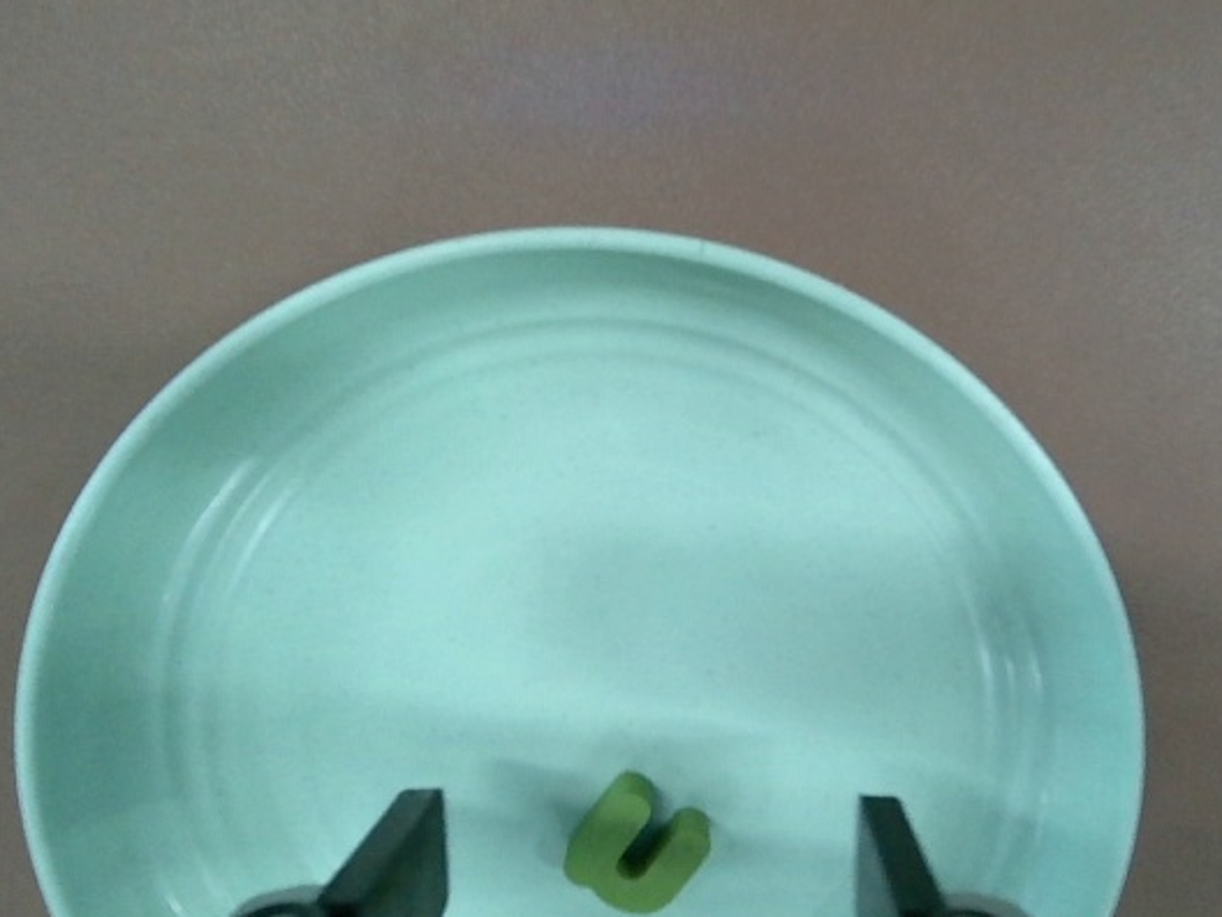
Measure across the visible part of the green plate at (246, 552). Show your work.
Physical size ≈ 18.8 cm
Opposite edges: (24, 644), (1132, 644)
Apparent size = 1132 - 24 = 1108 px
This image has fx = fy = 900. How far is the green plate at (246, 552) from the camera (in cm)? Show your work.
Depth = focal length · physical size / apparent size = 900 · 18.8 / 1108 = 15.3 cm
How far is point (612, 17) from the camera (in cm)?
15.7
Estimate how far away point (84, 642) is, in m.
0.15
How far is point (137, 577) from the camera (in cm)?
15.6
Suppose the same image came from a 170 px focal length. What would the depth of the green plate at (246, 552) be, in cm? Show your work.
Depth = focal length · physical size / apparent size = 170 · 18.8 / 1108 = 2.9 cm
